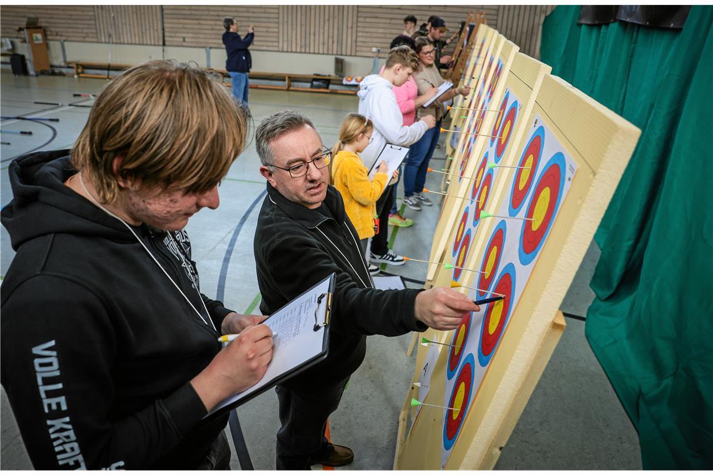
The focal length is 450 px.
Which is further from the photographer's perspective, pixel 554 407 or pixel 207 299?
pixel 554 407

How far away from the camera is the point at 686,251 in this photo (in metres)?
2.01

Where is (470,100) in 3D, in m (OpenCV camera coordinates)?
(0.96, -1.15, 3.76)

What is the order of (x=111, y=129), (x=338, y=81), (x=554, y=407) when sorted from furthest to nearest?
(x=338, y=81), (x=554, y=407), (x=111, y=129)

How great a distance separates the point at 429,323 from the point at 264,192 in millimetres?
4153

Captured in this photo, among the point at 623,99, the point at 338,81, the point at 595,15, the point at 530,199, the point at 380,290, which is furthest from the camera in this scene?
the point at 338,81

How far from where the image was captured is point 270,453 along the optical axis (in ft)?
6.29

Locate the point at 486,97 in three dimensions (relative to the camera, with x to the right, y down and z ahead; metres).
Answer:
(0.72, -0.78, 2.48)

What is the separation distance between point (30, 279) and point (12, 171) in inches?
10.5

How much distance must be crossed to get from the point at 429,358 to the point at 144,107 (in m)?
1.16

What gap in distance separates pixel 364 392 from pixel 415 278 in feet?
3.96

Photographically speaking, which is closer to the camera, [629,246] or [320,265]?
[320,265]

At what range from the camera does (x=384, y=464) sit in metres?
1.91

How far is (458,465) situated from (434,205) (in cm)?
403

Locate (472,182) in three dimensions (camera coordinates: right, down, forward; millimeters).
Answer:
(522, -249, 2014)

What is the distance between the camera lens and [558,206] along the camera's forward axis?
694 millimetres

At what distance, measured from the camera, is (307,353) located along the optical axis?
2.69 feet

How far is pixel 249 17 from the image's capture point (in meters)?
10.9

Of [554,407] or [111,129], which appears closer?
[111,129]

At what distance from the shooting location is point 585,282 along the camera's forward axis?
3355 millimetres

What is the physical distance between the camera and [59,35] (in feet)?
37.2

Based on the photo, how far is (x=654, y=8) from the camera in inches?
105

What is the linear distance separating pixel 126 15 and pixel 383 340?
39.0 ft
